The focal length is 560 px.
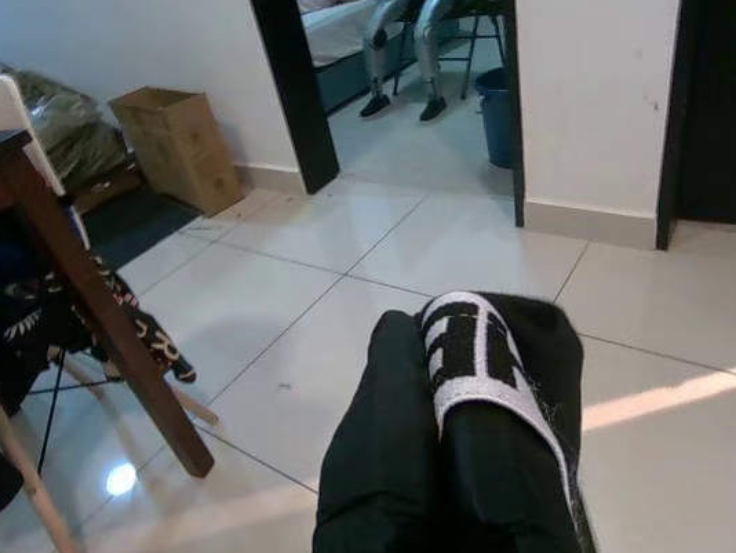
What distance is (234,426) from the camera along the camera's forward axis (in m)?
1.14

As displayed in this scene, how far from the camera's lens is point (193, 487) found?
1042 mm

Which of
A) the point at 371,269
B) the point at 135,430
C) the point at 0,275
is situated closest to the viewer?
the point at 0,275

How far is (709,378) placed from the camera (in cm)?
101.0

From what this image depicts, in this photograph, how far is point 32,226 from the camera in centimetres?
74.0

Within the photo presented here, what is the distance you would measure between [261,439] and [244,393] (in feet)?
0.45

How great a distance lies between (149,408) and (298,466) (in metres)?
0.28

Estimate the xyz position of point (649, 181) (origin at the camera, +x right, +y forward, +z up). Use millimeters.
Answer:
(630, 1227, 212)

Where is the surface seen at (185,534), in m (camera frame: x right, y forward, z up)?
(-0.308, 0.968, -0.436)

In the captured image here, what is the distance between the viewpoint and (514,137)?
1345mm

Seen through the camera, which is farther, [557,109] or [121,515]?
[557,109]

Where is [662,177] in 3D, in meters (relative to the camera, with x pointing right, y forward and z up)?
(0.648, 1.207, 0.218)

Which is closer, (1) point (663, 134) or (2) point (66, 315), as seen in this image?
(2) point (66, 315)

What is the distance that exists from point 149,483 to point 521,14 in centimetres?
120.5

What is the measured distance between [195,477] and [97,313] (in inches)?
15.86

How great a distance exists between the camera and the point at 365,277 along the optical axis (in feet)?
4.75

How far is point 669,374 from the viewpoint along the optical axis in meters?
1.03

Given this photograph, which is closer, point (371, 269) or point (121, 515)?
point (121, 515)

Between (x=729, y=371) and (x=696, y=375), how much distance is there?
0.198 ft

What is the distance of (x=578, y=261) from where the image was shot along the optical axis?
1.34m

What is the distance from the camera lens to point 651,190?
4.059 ft

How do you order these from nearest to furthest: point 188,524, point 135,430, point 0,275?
point 0,275 → point 188,524 → point 135,430

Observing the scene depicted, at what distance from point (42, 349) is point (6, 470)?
173 millimetres
